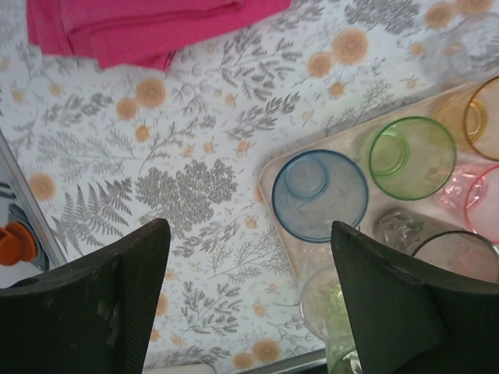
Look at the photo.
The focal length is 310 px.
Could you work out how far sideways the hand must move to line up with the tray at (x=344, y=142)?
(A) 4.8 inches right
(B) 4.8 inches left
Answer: A
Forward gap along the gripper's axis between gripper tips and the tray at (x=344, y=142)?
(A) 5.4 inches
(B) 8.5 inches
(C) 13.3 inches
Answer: B
